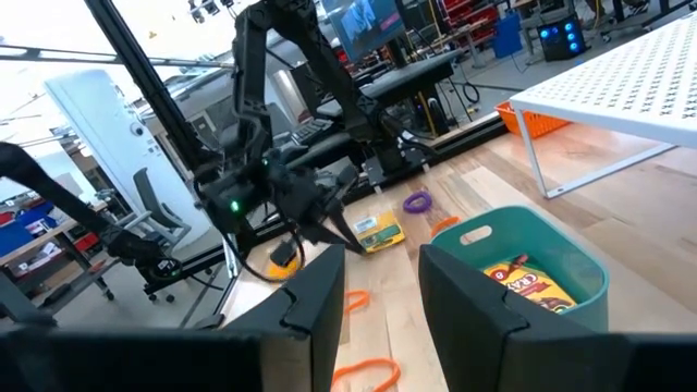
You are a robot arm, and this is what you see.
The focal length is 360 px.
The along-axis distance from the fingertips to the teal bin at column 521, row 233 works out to 0.216 metres.
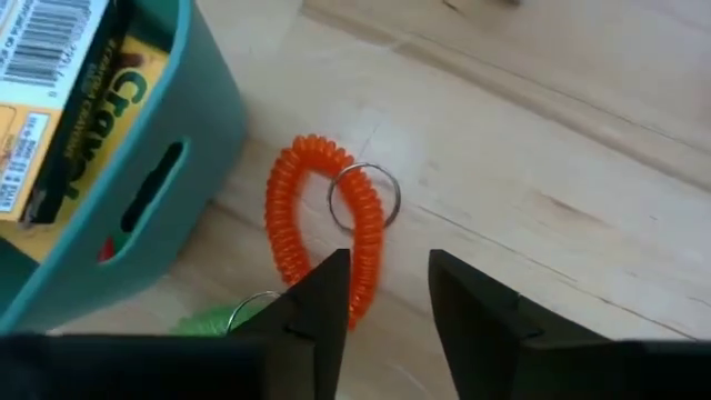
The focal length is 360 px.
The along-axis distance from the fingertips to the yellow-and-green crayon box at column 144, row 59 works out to 0.023 metres.
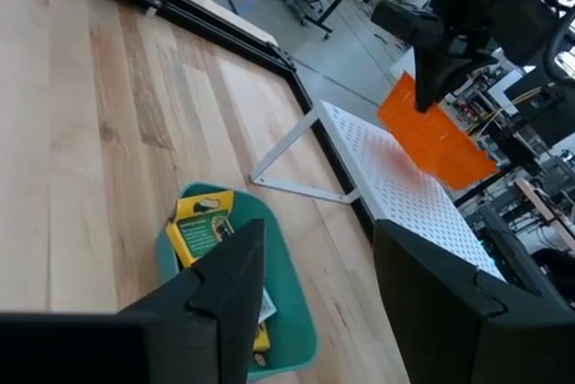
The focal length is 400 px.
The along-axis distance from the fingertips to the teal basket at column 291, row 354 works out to 0.145 metres.
